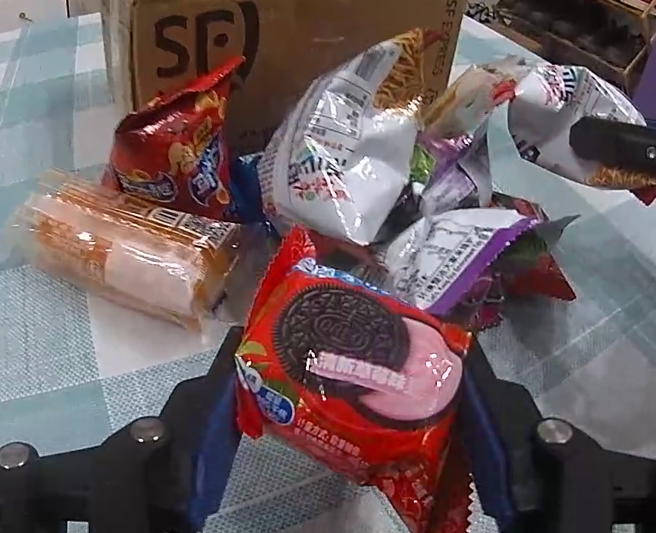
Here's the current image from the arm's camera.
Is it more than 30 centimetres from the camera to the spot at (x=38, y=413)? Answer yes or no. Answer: No.
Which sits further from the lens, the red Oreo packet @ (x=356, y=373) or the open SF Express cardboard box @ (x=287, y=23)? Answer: The open SF Express cardboard box.
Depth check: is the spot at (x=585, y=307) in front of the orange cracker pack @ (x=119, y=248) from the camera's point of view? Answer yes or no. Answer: No.
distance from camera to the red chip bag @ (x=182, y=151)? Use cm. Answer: 22.0 centimetres.
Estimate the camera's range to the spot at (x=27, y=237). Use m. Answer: 0.225 metres.
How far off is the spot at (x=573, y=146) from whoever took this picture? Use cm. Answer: 23.1 centimetres.
